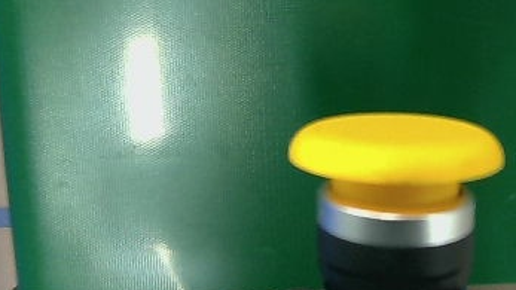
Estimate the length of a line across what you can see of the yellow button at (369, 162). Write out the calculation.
Physical size: about 4.6 cm
Edges: (292, 162), (503, 162)
Apparent size = 503 - 292 = 211 px
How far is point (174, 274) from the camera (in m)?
0.27
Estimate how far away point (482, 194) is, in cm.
26.8
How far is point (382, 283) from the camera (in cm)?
13.0
